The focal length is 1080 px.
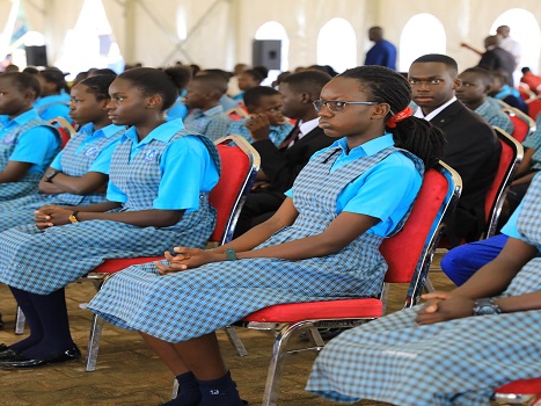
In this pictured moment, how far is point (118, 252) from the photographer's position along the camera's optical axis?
12.1 feet

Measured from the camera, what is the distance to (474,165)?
4.12 m

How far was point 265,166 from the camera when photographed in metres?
4.85

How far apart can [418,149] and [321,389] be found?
1.00m

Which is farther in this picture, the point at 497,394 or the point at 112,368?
the point at 112,368

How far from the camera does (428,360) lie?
208 centimetres

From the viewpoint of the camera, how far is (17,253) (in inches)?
143

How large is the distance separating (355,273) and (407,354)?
858 mm

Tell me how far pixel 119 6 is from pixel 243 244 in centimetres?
1683

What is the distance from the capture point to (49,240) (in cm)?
363

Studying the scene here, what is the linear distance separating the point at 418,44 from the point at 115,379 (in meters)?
11.4

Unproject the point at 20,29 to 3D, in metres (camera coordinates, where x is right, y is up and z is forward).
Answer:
(-5.21, 3.61, 22.40)

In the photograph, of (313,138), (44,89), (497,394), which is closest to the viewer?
(497,394)

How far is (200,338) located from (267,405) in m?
0.29

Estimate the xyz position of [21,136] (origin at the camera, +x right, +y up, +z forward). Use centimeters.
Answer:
(-112, 30, 482)

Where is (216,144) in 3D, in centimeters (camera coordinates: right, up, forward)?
(-21, 22, 408)

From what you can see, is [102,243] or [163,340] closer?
[163,340]

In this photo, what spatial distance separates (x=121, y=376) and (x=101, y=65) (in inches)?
670

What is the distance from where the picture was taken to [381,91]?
10.1ft

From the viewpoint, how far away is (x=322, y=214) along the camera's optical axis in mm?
3073

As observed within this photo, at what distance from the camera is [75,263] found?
12.0ft

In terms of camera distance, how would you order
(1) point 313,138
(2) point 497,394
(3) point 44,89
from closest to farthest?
(2) point 497,394 < (1) point 313,138 < (3) point 44,89

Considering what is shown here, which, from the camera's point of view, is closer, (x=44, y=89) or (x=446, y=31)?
(x=44, y=89)
